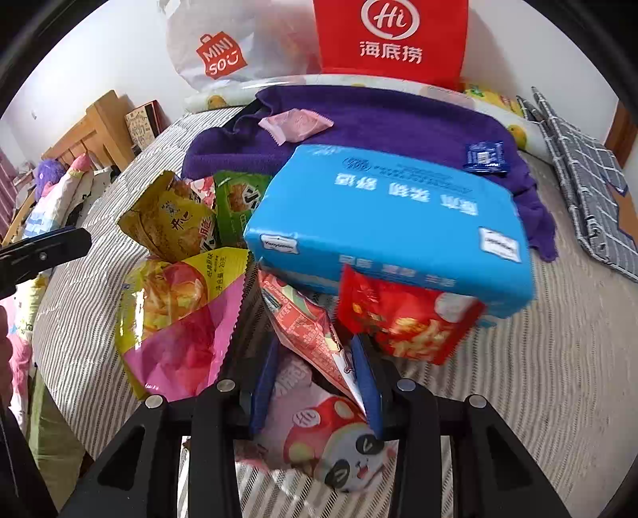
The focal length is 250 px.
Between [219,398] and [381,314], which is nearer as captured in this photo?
[219,398]

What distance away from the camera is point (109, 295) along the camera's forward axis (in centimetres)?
17.4

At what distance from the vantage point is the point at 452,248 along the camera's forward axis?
0.099 meters

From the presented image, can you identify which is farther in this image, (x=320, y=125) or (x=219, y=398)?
(x=320, y=125)

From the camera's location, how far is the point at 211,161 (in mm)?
194

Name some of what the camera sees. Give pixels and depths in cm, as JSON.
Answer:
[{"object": "bright blue tissue pack", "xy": [382, 223], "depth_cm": 10.7}]

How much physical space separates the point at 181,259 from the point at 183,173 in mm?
142

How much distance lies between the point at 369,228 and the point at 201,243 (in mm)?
98

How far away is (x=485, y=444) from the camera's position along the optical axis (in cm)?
4.5

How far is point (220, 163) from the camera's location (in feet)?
0.635

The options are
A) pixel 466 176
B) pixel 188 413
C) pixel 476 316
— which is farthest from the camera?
pixel 466 176

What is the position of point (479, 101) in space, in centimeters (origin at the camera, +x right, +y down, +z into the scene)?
(23.8, -25.4, 22.5)

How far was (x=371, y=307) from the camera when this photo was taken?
106 mm

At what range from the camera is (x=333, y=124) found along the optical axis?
0.243 metres

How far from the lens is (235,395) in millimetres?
73

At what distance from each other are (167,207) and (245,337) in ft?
0.300

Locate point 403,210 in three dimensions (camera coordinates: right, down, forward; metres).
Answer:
(0.042, -0.031, 0.109)

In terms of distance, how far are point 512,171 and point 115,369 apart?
0.397 meters
